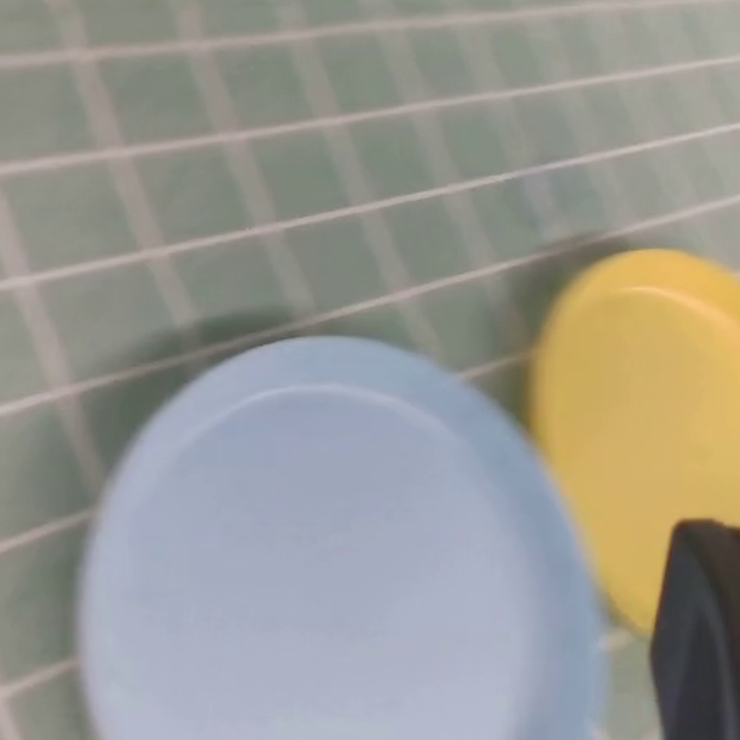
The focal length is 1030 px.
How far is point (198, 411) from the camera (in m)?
0.335
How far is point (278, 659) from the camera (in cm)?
32.3
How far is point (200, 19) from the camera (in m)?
0.417
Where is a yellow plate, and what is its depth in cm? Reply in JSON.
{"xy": [682, 406], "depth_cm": 45.4}
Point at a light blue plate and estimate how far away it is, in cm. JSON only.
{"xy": [336, 553], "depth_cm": 34.3}
